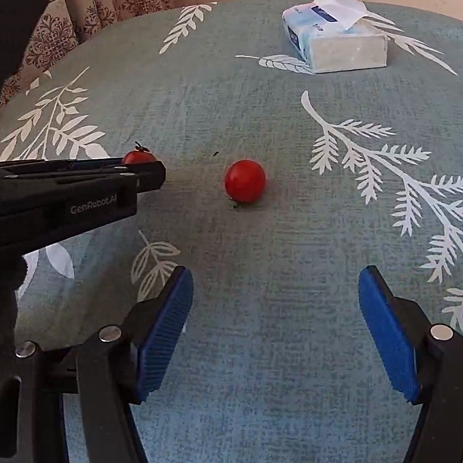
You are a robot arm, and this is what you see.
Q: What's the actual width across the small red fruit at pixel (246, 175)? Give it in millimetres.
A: 25
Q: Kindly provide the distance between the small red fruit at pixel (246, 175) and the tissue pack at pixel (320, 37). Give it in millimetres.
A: 181
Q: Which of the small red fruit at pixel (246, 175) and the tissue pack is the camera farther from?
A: tissue pack
